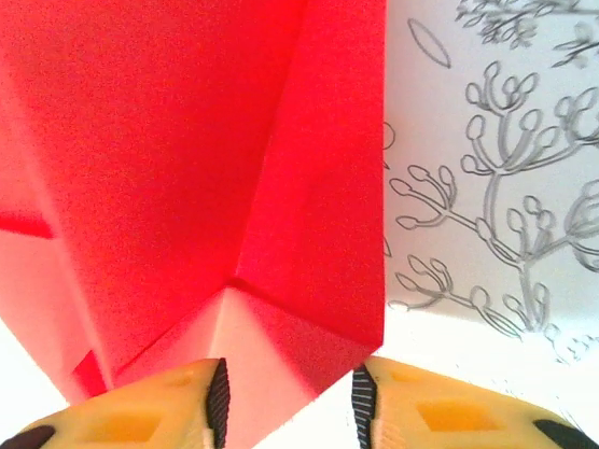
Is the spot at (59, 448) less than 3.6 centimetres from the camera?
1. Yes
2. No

2.

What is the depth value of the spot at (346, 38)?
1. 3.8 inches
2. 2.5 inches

1.

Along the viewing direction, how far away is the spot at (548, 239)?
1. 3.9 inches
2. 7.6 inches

1.

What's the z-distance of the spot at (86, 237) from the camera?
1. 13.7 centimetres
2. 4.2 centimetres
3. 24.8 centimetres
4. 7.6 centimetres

4.

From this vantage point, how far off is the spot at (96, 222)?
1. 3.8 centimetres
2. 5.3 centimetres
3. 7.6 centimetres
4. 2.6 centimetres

3.

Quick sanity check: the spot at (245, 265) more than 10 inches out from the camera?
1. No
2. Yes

1.

